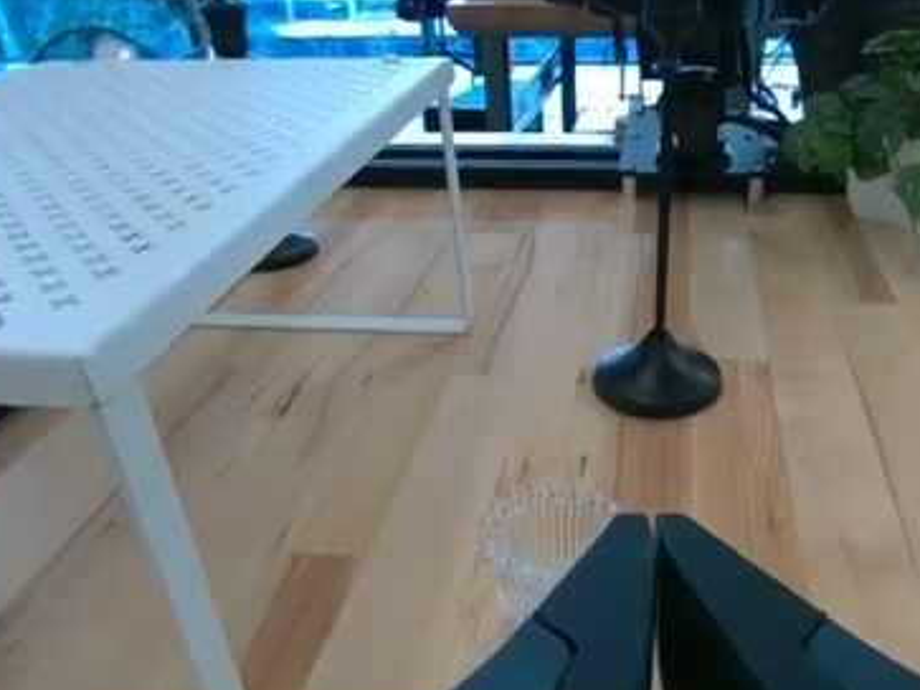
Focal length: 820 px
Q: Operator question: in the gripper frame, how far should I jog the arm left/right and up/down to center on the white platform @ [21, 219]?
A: 171 millimetres to the left, then 28 millimetres up
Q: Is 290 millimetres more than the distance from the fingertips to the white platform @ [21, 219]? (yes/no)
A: yes
